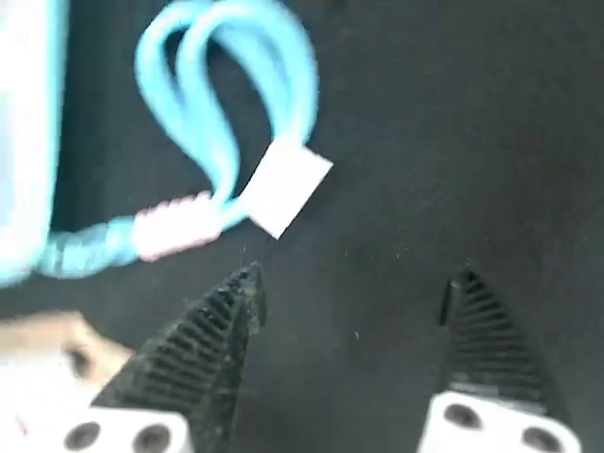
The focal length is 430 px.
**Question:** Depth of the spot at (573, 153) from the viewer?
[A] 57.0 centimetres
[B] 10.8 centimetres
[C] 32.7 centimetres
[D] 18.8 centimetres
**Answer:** [D]

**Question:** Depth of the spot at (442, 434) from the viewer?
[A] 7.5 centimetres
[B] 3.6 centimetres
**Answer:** [A]

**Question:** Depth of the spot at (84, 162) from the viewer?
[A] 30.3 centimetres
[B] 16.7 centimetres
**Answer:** [B]

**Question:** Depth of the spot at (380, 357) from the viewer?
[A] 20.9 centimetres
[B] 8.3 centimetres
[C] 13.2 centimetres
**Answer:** [A]

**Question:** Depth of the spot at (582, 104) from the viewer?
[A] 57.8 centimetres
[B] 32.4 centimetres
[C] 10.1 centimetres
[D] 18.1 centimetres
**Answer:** [D]

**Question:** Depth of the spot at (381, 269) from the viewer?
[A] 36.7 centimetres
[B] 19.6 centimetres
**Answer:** [B]

